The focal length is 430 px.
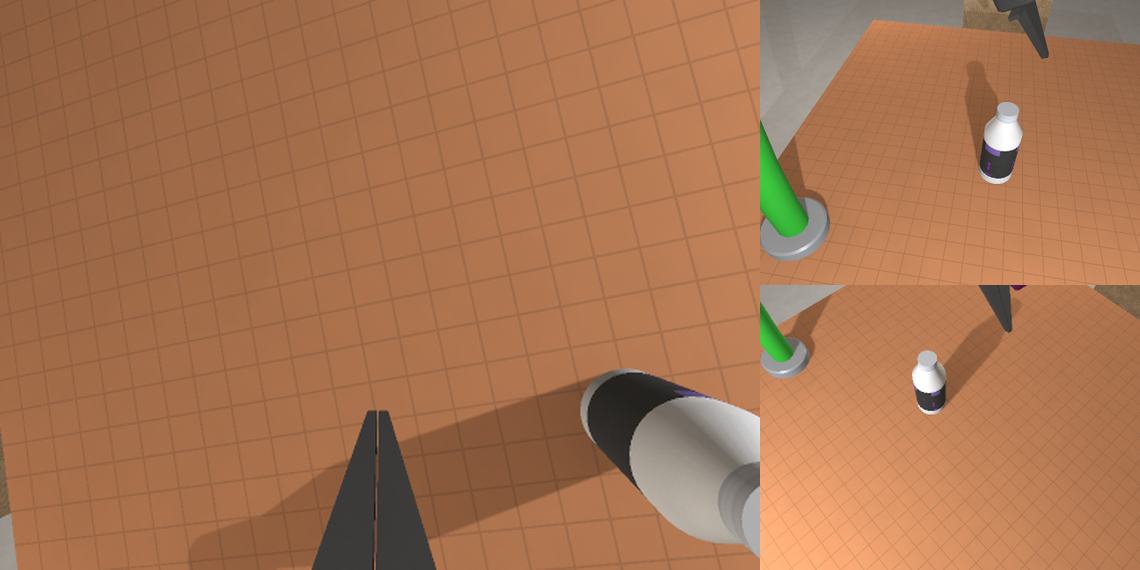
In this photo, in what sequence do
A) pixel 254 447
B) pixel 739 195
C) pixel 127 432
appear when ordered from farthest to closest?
1. pixel 127 432
2. pixel 254 447
3. pixel 739 195

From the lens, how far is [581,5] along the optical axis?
28.3 cm

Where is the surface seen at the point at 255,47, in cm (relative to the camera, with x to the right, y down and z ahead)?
(-9.6, -18.4, 32.8)

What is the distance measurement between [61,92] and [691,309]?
1.659 feet

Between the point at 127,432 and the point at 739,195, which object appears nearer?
the point at 739,195

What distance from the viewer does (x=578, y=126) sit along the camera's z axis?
28.0cm

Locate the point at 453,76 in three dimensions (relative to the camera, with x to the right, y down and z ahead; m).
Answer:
(0.051, -0.146, 0.298)

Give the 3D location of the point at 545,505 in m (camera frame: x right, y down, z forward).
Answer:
(0.107, 0.142, 0.274)

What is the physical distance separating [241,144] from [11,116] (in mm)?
223

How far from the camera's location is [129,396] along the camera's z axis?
337 millimetres

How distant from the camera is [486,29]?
0.967ft

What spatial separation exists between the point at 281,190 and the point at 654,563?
34.6 centimetres

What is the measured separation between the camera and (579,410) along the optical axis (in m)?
0.273

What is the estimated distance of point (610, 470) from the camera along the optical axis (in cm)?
26.8

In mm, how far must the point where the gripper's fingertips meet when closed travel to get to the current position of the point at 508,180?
204

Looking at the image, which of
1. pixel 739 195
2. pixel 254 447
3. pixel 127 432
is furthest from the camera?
pixel 127 432

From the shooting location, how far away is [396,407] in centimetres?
29.5

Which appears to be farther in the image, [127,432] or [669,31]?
[127,432]

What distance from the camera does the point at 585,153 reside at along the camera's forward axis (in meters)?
0.279

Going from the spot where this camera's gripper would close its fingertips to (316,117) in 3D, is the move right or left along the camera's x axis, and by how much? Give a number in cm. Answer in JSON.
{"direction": "left", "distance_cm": 4.6}

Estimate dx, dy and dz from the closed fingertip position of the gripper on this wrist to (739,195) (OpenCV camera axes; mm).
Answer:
(220, -101, 115)

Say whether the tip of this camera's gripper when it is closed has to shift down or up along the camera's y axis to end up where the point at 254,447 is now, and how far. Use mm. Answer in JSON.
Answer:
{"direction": "down", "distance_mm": 74}

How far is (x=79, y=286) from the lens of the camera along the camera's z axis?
35.0cm

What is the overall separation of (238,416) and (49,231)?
22.7 cm

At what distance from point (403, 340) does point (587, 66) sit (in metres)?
0.219

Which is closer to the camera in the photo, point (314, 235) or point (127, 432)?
point (314, 235)

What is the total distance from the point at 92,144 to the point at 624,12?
0.410 m
